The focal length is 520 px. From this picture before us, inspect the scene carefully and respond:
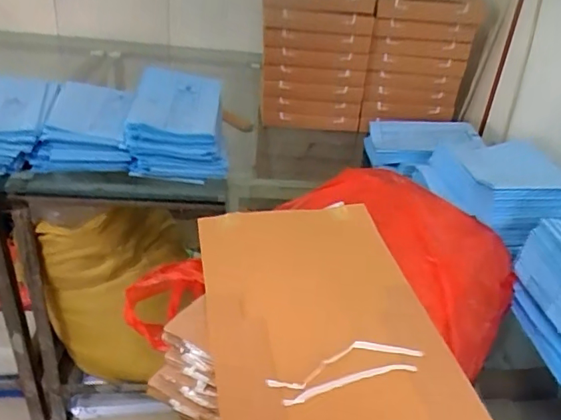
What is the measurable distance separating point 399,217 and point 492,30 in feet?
2.042

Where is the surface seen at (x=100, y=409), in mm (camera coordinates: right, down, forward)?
(-577, 639, 1673)

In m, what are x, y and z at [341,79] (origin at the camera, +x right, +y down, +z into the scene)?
(0.171, -0.359, 1.417)

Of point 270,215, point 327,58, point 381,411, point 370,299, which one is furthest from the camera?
point 327,58

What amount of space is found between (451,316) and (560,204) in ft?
1.123

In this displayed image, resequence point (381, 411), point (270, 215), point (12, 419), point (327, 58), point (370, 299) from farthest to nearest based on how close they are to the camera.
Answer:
point (12, 419) > point (327, 58) > point (270, 215) > point (370, 299) > point (381, 411)

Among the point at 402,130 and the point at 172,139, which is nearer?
the point at 172,139

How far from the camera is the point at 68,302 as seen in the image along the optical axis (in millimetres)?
1500

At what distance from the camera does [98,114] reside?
1.382 m

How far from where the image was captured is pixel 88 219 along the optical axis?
4.127ft

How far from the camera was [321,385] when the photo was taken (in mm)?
592

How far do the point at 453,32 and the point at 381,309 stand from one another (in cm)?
79.7

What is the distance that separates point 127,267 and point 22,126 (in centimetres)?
43.6

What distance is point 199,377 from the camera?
64.7 cm

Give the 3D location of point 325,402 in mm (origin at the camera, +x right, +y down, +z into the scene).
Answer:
(51, 215, 572)

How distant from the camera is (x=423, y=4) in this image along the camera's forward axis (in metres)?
1.174

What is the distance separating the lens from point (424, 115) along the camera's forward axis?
1.501 m

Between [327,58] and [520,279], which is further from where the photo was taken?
[327,58]

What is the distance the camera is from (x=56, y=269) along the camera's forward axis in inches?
55.94

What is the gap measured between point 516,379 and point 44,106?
1.386m

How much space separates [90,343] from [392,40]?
1201 millimetres

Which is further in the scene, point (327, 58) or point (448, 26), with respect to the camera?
point (327, 58)

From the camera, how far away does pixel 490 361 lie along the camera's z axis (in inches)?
56.20
